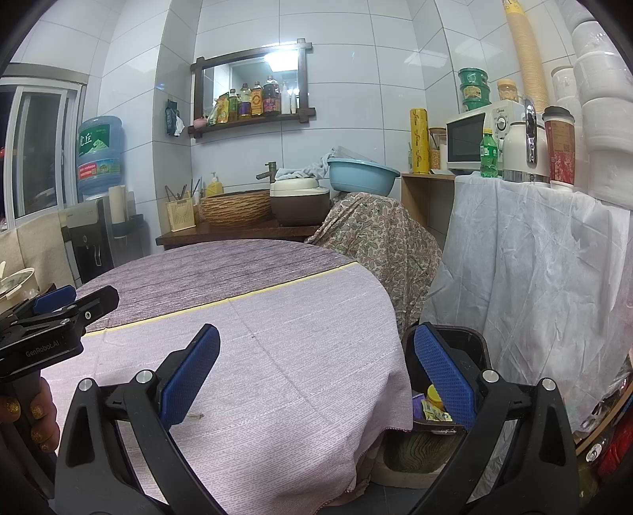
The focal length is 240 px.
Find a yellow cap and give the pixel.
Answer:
(434, 398)

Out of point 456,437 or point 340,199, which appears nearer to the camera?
point 456,437

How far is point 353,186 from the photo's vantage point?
1005 mm

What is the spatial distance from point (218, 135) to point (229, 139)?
3.13 inches

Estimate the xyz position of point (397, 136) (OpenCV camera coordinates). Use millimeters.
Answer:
(469, -701, 1252)

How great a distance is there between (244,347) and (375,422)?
18.3cm

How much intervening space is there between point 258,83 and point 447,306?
1454 millimetres

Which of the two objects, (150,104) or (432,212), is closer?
(150,104)

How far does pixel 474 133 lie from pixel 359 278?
73.3 cm

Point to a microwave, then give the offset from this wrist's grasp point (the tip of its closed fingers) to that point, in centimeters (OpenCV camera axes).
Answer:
(474, 138), offset (57.8, -47.3, 55.8)

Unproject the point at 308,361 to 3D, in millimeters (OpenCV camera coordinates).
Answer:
(-10, 121, 267)

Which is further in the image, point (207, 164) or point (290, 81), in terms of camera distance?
point (207, 164)

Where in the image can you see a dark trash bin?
[470,348]

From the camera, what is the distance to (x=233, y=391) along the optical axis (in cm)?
21.8

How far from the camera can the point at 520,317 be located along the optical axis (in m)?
0.381

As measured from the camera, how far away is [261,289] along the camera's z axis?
1.471 feet

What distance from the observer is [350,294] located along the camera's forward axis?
1.367 ft

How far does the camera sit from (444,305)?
29.48 inches

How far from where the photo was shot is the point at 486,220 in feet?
1.827

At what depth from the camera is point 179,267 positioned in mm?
566
